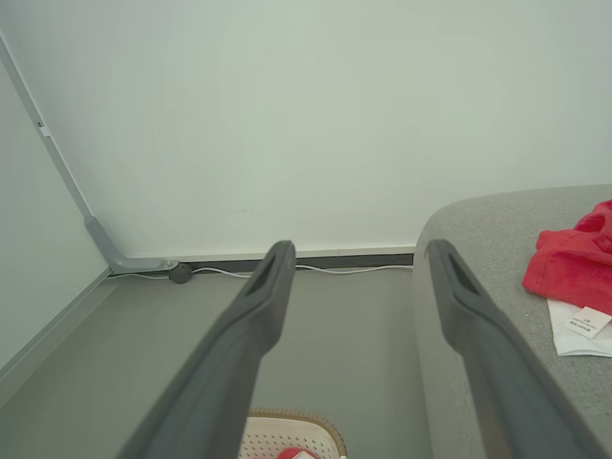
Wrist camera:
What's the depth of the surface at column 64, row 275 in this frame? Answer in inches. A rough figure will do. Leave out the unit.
37
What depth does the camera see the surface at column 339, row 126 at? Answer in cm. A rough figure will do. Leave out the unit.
75
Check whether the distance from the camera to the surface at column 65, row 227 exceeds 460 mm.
Yes
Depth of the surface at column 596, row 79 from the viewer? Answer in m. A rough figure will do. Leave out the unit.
0.58
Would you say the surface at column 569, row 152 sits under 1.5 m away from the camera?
Yes
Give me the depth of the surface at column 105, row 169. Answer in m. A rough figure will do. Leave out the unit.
0.93
